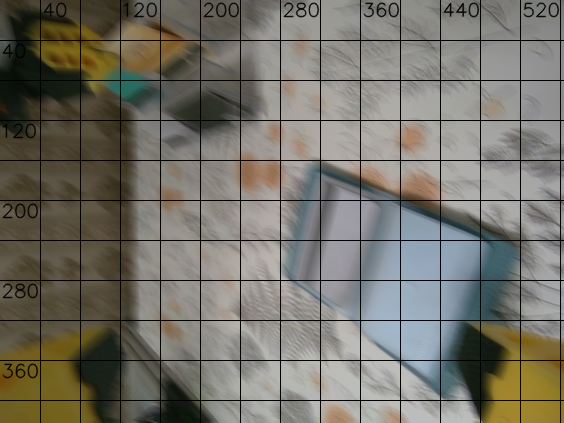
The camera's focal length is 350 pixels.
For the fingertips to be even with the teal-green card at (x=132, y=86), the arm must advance 12.8 inches.
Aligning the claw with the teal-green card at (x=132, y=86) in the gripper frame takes 6.5 inches to the left and 1.5 inches up.
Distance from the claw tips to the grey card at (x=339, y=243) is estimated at 6.8 inches.
